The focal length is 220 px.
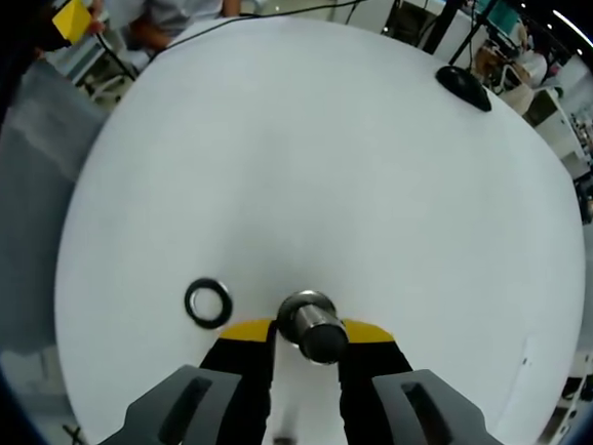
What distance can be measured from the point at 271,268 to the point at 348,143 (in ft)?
0.376

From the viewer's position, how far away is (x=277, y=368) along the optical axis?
120 mm

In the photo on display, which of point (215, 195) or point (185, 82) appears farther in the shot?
point (185, 82)

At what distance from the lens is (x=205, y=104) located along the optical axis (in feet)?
0.567

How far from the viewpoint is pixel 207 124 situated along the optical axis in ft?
0.544

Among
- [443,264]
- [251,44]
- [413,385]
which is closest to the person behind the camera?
[413,385]

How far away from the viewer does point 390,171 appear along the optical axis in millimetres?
162

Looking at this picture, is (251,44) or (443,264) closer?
(443,264)

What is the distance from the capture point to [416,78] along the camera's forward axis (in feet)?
0.672

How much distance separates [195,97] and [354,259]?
0.208 metres

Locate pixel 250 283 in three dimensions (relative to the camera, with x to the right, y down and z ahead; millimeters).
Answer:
(-29, 39, 134)

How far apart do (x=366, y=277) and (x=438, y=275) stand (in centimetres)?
6.4

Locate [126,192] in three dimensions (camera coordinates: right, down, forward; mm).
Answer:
(-148, -27, 147)

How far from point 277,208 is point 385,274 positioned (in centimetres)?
8.8

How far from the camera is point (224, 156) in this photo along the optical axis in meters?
0.157

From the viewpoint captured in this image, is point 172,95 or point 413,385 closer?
point 413,385

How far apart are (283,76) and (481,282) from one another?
278mm

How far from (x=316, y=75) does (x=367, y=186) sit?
0.134 m

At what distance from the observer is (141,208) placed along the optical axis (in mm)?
143

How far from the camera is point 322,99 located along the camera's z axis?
0.178 meters

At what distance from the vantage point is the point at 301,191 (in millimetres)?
153

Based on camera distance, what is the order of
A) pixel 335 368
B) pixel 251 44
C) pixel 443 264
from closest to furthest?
pixel 335 368 → pixel 443 264 → pixel 251 44

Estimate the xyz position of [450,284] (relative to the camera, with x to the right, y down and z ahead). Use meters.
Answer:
(0.125, 0.050, 0.140)
